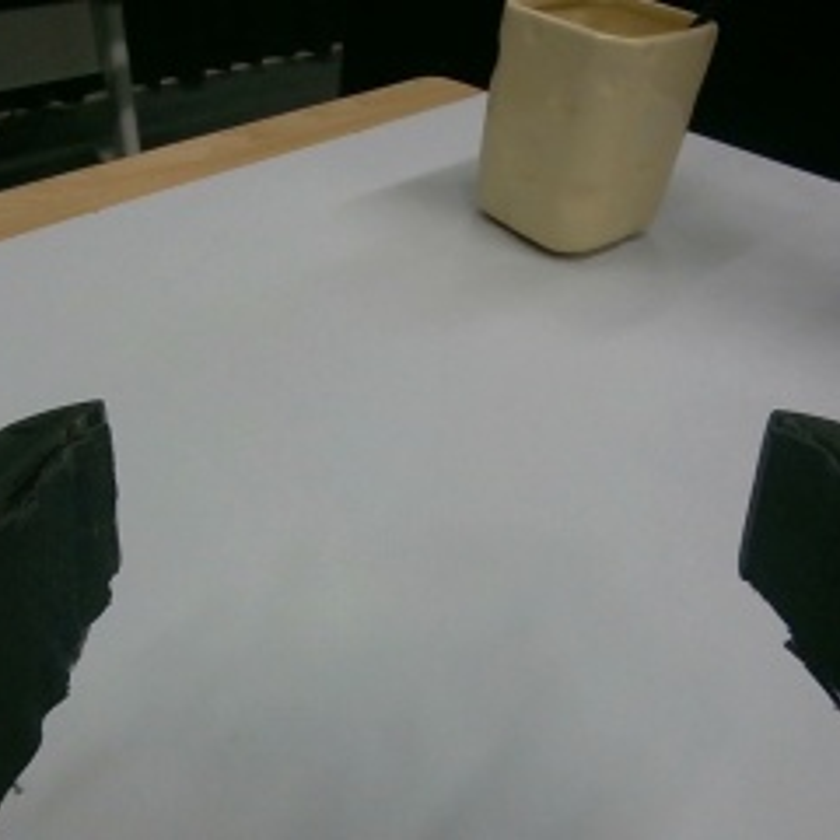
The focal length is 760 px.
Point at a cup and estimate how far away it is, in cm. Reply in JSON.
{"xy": [600, 71], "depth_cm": 34.1}
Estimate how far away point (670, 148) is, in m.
0.388
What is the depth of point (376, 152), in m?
0.503
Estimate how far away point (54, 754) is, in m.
0.193
